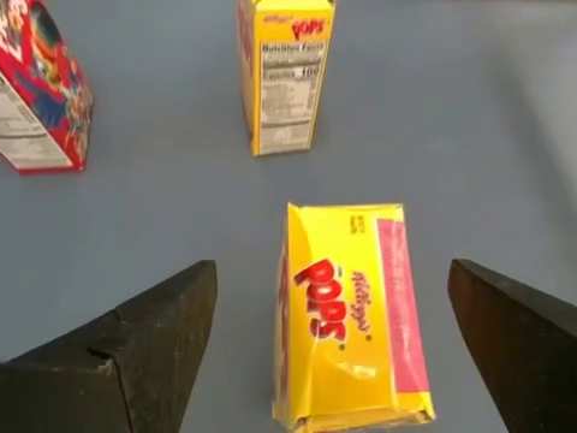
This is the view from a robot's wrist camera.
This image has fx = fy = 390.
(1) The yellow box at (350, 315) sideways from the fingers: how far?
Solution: right 0.3 centimetres
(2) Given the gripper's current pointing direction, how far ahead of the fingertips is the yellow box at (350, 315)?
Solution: 0.6 centimetres
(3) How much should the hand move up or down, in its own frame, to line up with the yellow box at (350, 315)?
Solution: down 1.5 centimetres
